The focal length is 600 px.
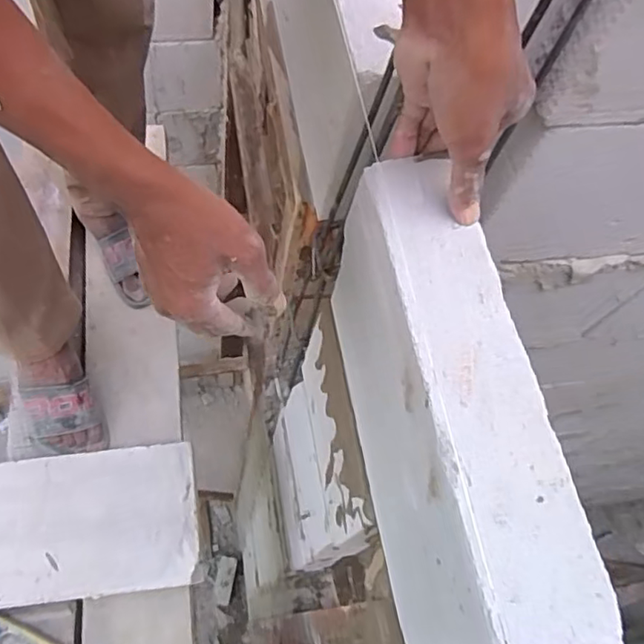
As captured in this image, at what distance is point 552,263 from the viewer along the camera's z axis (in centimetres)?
69.5

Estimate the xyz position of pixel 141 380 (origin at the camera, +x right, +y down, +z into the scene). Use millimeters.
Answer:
(-310, 102, 985)

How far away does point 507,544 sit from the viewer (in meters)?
0.35

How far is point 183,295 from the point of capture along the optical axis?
0.41m

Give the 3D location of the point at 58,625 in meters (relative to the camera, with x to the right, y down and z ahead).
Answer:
(-0.388, 0.446, 0.824)

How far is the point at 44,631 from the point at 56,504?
0.18 meters

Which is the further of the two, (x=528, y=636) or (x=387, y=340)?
(x=387, y=340)

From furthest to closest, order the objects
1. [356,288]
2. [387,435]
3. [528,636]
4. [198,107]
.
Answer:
1. [198,107]
2. [356,288]
3. [387,435]
4. [528,636]

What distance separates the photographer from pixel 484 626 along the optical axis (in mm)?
336

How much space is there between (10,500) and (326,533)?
1.506 ft

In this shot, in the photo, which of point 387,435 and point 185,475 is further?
point 185,475

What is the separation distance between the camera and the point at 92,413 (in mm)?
896

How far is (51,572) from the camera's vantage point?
77.9 centimetres

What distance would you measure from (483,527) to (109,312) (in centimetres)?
83.4

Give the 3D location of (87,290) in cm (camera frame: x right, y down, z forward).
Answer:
(-42.5, -5.6, 103.3)

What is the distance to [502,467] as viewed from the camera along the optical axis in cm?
37.1

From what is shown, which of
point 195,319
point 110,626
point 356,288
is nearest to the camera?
point 195,319

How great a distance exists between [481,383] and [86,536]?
65.9cm

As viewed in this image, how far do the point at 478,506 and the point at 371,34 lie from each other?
15.51 inches

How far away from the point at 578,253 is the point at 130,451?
0.65 meters

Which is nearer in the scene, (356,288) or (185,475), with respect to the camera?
(356,288)

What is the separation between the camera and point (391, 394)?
459 millimetres

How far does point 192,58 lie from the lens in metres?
1.39
